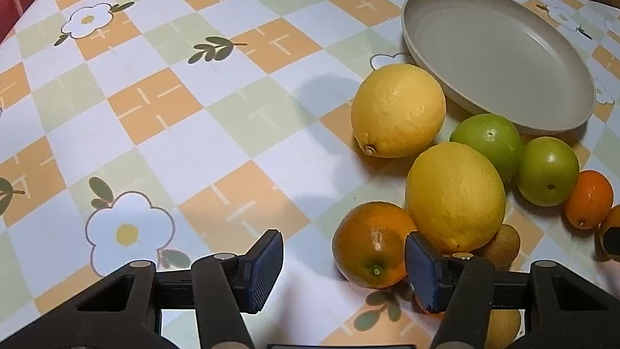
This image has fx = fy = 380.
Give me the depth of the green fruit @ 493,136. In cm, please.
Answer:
Around 22.5 cm
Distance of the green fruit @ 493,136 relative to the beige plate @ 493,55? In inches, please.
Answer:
Around 5.6 in
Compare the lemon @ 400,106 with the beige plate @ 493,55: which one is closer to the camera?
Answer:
The lemon
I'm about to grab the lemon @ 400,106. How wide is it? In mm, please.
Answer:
Around 58 mm
